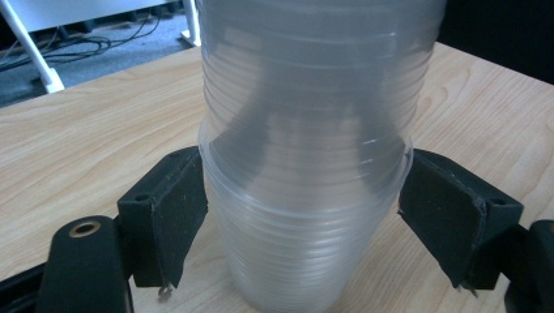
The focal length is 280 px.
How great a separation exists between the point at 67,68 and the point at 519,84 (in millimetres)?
1776

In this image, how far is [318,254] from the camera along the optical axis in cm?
9.5

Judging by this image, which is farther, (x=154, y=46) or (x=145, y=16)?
(x=145, y=16)

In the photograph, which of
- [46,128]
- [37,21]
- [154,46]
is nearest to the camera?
[46,128]

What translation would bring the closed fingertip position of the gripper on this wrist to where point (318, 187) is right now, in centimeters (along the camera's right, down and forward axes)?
(0.2, 0.1, -3.2)

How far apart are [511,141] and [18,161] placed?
41.4 centimetres

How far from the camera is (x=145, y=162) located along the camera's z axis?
0.223 metres

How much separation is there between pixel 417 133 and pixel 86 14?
59.39 inches

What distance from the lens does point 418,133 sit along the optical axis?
0.256m

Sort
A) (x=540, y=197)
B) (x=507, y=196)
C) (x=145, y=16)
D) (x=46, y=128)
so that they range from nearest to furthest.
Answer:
(x=507, y=196) < (x=540, y=197) < (x=46, y=128) < (x=145, y=16)

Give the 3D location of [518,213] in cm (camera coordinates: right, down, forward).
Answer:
(5.7, 1.3, 6.7)

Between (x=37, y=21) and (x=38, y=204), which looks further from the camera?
(x=37, y=21)

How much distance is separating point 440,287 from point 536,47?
3.420 feet

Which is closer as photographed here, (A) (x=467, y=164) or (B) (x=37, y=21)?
(A) (x=467, y=164)

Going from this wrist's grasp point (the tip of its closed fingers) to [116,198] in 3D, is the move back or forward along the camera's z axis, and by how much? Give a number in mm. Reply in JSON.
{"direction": "forward", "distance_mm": 85}

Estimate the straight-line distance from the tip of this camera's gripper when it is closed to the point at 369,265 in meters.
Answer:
0.093

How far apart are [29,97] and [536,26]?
76.24 inches

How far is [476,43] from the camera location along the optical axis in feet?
3.211

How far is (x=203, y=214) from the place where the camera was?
9.5 centimetres

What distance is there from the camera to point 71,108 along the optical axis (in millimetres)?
267

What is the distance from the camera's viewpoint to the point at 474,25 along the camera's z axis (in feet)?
3.189

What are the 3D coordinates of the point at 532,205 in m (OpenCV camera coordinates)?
(0.185, 0.035, 0.204)

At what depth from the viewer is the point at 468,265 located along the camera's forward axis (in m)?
0.073

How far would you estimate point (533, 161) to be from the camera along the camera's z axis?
0.236 meters

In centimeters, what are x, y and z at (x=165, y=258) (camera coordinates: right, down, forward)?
(-2.8, 2.6, 7.1)

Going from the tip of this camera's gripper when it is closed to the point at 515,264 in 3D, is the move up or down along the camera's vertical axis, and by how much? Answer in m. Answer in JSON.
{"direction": "down", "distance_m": 0.018}

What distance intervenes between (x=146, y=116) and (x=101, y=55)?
5.273 feet
